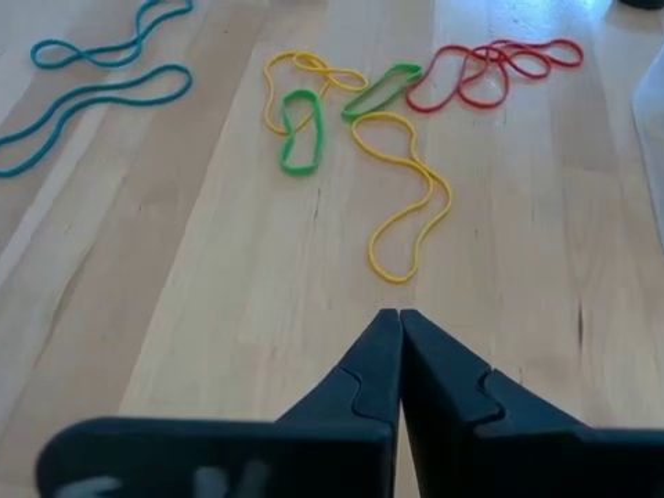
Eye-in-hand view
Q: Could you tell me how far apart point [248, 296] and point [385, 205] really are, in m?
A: 0.103 m.
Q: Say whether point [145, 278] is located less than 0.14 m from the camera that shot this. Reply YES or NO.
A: NO.
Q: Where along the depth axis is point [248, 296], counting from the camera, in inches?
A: 9.8 in.
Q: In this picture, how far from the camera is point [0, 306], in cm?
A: 23.7 cm.
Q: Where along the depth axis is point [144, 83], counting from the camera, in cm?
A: 32.3 cm.
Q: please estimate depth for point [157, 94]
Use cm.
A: 31.8 cm.
